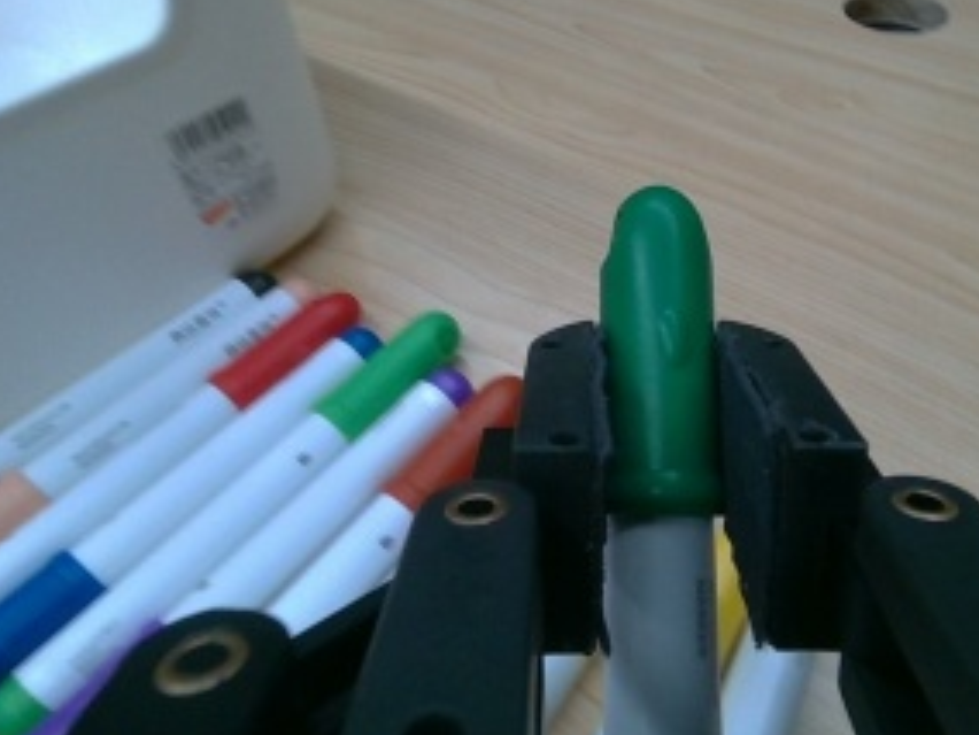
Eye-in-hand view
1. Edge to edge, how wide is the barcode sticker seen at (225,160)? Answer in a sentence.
A gripper closing on the barcode sticker seen at (225,160) needs an opening of about 0.024 m.
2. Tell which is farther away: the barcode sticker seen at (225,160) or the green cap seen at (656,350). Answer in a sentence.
Of the barcode sticker seen at (225,160) and the green cap seen at (656,350), the camera is farther from the barcode sticker.
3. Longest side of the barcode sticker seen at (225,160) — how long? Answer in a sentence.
The longest side of the barcode sticker seen at (225,160) is approximately 0.035 m.
